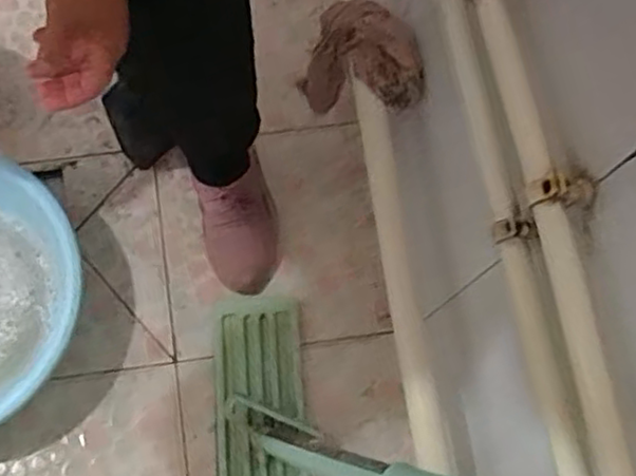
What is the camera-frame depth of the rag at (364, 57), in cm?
78.7
